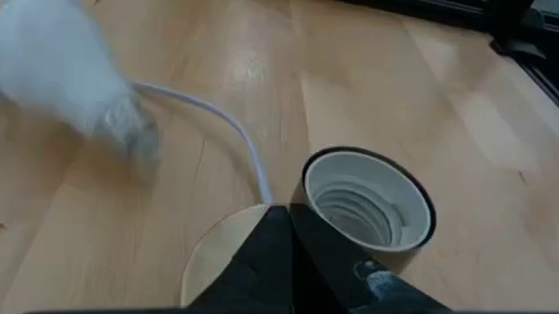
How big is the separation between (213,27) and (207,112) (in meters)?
0.119

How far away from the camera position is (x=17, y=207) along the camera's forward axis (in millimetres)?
177

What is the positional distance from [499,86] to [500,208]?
0.179 meters

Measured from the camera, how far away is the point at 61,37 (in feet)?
0.608

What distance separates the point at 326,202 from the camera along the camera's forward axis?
13.0 cm

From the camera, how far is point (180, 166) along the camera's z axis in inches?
8.70

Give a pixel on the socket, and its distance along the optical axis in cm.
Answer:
[365, 201], 13.2 cm

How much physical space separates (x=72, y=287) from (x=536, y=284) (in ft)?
0.739

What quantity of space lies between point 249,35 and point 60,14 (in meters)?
0.187

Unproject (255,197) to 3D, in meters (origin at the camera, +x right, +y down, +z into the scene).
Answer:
(-0.013, 0.021, 0.218)

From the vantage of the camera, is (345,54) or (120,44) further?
(345,54)

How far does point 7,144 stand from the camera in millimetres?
200

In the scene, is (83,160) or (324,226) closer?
(324,226)

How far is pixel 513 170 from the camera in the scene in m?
0.298

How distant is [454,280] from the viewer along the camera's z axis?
21.1 centimetres

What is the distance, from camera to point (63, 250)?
0.168 m

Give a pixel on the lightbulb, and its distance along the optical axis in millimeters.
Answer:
(64, 73), 182 millimeters

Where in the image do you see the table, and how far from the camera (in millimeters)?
(439,109), 336 millimeters

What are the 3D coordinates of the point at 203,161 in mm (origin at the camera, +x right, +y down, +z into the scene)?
(-43, 2, 228)

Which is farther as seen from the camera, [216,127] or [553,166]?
[553,166]
